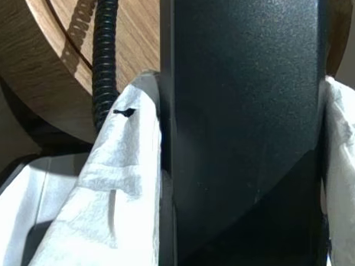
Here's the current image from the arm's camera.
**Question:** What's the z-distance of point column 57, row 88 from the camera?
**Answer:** 41.2 centimeters.

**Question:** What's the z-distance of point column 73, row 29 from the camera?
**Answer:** 39.6 centimeters.

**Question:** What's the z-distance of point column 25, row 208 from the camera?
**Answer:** 69.7 centimeters.

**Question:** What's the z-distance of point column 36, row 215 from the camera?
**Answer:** 70.4 centimeters.

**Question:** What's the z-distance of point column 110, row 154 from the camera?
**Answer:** 8.0 centimeters.

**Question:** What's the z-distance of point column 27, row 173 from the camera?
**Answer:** 69.5 centimeters.

